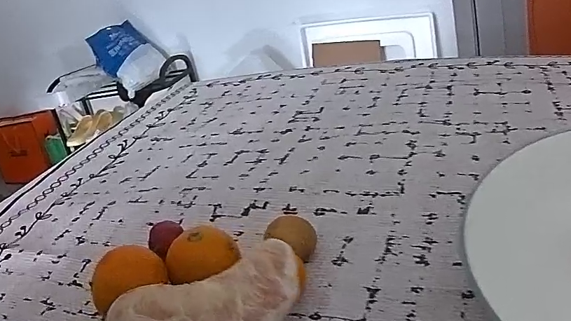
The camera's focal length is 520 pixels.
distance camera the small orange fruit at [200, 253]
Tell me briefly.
246 mm or so.

